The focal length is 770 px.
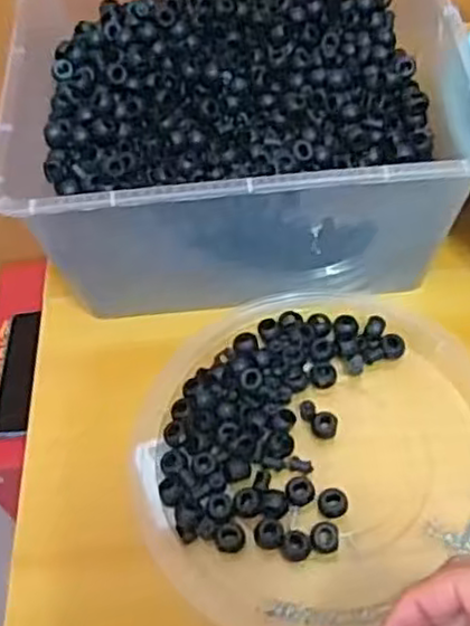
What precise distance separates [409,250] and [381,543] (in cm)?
21.3

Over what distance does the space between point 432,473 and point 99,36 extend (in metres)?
0.399

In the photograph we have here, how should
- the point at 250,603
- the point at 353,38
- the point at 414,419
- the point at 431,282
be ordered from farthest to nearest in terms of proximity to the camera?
the point at 353,38 > the point at 431,282 > the point at 414,419 > the point at 250,603

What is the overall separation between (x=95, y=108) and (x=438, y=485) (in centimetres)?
34.4

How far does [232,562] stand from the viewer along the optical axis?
0.446 metres

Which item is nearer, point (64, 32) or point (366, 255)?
point (366, 255)

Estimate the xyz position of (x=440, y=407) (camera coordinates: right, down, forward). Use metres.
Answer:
(0.134, 0.062, 0.499)

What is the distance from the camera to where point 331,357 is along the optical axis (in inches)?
20.31

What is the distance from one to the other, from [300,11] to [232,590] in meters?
0.442

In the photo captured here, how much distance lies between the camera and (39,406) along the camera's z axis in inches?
20.29

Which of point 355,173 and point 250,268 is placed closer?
point 355,173

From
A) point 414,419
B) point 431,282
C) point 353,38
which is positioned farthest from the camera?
point 353,38

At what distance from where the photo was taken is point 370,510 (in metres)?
0.464

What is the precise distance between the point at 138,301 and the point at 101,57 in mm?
186

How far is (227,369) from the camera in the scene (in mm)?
507

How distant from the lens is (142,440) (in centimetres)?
48.6

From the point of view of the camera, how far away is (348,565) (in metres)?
0.446

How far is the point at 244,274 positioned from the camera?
0.559m

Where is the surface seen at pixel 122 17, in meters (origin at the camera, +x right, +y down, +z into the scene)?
(-0.086, -0.228, 0.595)

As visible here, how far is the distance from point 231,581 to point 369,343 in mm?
180

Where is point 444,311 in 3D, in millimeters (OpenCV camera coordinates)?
(148, -1, 539)

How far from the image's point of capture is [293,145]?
20.67 inches
